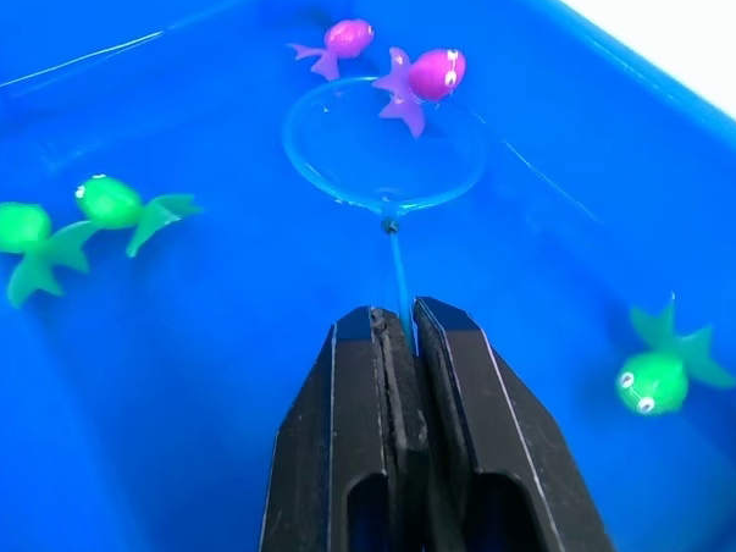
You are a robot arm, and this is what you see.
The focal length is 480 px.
the spot at pixel (162, 36) depth (from camera) ... 19.5cm
the pink fish seen at (427, 76) distance to camera ... 17.0cm
farther one between the spot at pixel (338, 22) and the spot at pixel (505, 370) ... the spot at pixel (338, 22)
the pink fish seen at (427, 76)–the spot at pixel (505, 370) distance ... 13.2cm
camera range gap the spot at pixel (55, 239) over the spot at pixel (474, 355) ... 7.7cm
